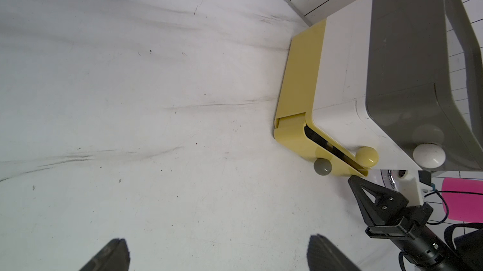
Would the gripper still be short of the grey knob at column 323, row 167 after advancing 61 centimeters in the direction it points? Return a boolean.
False

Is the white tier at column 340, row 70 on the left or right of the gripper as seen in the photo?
right

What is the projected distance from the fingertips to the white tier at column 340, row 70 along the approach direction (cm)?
24.9

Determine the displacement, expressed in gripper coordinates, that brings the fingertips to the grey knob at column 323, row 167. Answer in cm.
19.8 to the right, 15.1 down, 24.8 forward

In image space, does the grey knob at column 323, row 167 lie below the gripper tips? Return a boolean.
False

